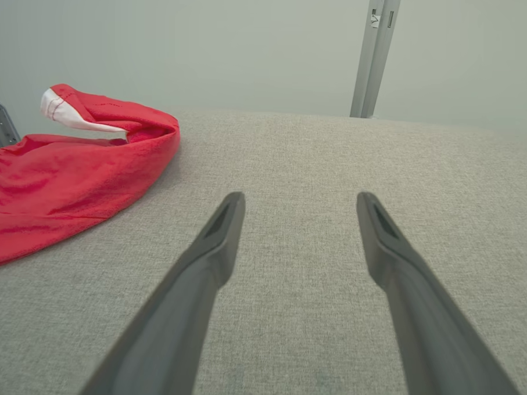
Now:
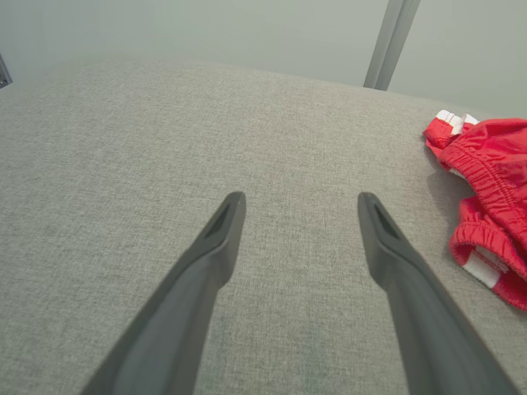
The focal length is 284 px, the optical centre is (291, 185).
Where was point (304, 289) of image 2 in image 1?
[300, 310]
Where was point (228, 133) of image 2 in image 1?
[224, 176]
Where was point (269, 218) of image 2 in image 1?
[266, 249]
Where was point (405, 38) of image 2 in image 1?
[383, 66]
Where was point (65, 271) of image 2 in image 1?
[93, 313]
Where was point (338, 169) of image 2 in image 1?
[325, 198]
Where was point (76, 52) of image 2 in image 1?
hidden
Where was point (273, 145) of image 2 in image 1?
[265, 182]
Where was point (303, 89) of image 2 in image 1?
[290, 127]
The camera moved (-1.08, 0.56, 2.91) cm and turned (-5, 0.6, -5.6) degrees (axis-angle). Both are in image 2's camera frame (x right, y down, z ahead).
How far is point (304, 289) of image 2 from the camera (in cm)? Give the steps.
Same point in image 1: (300, 310)
Lens distortion: small
Without the rotation = (300, 310) rotated by (5, -0.6, 5.6) degrees = (286, 282)
Shift in x = 286 − 304 = -18 px
Pixels from centre = 286 − 291 = -5 px
Depth = (focal length × move right − pixels from centre × move ahead) ÷ shift = (284 × (-1.08) − (-5) × 2.91) ÷ (-18) = (-306.72 − (-14.55)) ÷ (-18) = -292.17 ÷ (-18) = 16.2 cm
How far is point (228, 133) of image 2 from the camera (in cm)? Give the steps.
Same point in image 1: (224, 176)
Lens distortion: small
Without the rotation = (224, 176) rotated by (5, -0.6, 5.6) degrees = (223, 144)
Shift in y = 144 − 133 = 11 px
Pixels from centre = 144 − 185 = -41 px
Depth = (focal length × move down − pixels from centre × move ahead) ÷ shift = (284 × 0.56 − (-41) × 2.91) ÷ 11 = (159.04 − (-119.31)) ÷ 11 = 278.35 ÷ 11 = 25.3 cm
